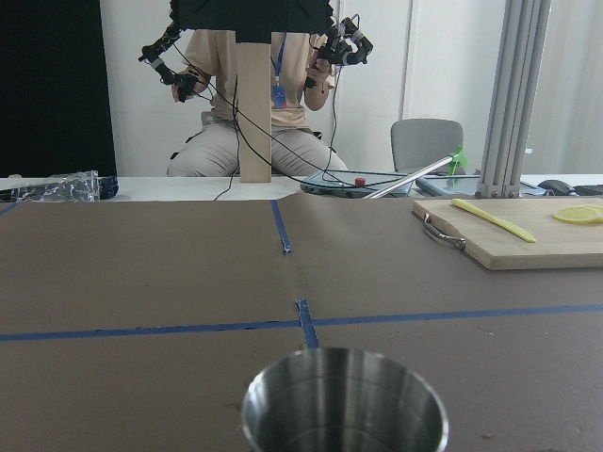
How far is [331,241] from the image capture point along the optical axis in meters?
0.549

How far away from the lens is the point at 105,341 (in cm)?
33.2

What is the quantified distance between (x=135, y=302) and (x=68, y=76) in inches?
89.30

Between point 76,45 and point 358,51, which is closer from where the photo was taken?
point 358,51

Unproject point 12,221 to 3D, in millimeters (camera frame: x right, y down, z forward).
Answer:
(-397, -9, 600)

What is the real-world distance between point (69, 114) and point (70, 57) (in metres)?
0.280

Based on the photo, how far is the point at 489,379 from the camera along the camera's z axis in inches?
11.74

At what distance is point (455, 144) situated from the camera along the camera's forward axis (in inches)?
93.64

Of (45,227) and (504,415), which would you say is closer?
(504,415)

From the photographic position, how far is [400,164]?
2.279 metres

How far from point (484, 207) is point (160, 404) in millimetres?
548

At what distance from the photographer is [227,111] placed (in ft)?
5.625

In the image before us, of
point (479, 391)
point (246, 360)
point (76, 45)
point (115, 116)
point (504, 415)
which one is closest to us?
point (504, 415)

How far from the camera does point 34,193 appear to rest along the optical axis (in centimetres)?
93.0

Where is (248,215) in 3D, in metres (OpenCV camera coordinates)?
(-0.080, -0.020, 0.654)

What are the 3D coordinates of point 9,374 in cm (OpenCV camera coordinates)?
(-19.6, 9.8, 29.3)

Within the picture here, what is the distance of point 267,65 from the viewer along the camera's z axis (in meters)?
1.243

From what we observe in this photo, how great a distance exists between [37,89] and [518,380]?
8.370 feet

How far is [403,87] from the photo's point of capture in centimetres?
264.1

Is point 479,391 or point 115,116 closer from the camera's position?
point 479,391

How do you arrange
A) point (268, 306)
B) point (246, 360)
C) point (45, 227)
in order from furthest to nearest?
point (45, 227) > point (268, 306) > point (246, 360)

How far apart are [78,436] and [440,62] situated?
110.60 inches

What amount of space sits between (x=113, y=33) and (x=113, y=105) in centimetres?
36.8
